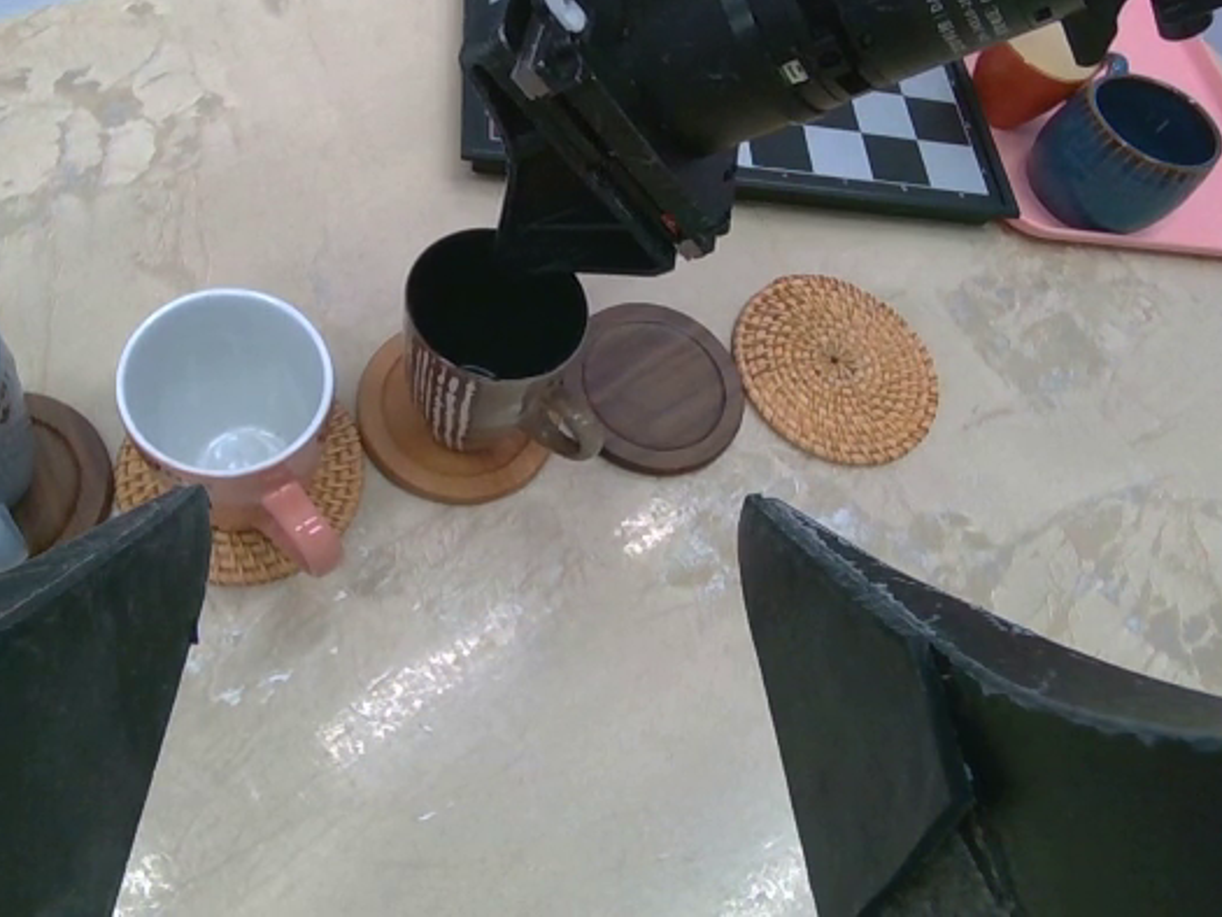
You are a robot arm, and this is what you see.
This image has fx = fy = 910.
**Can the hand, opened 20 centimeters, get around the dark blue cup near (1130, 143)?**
Yes.

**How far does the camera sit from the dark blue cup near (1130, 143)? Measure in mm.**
The dark blue cup near (1130, 143) sits about 526 millimeters away.

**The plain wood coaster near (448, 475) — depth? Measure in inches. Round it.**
Its depth is about 15 inches.

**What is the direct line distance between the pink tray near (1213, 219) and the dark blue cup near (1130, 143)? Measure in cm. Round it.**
Around 9 centimeters.

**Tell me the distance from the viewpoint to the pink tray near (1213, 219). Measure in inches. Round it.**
22 inches, roughly.

